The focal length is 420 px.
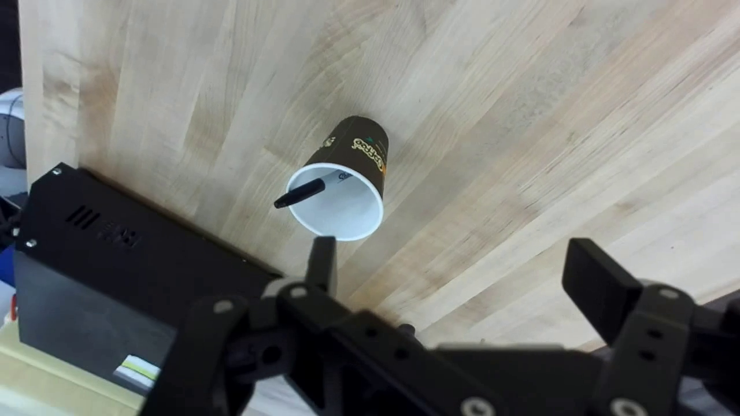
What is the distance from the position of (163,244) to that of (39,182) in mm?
161

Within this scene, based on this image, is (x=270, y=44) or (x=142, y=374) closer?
(x=270, y=44)

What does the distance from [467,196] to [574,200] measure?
0.11 m

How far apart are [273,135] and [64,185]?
11.65 inches

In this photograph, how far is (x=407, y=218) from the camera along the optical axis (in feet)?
1.70

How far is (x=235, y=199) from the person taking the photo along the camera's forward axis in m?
0.56

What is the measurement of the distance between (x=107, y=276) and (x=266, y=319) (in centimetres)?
49.9

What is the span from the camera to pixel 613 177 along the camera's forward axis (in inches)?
16.67

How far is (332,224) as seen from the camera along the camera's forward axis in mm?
408

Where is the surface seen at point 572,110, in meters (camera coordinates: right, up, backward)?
(0.182, 0.091, -0.387)

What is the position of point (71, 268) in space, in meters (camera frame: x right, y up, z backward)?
(-0.351, -0.070, -0.496)

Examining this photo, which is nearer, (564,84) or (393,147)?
(564,84)

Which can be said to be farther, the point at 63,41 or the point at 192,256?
the point at 192,256

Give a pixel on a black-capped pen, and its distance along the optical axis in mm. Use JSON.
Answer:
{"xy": [300, 193], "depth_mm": 371}

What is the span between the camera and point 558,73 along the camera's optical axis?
1.207ft

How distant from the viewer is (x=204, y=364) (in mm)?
87

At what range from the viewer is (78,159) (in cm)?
57.2

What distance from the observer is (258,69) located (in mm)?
426
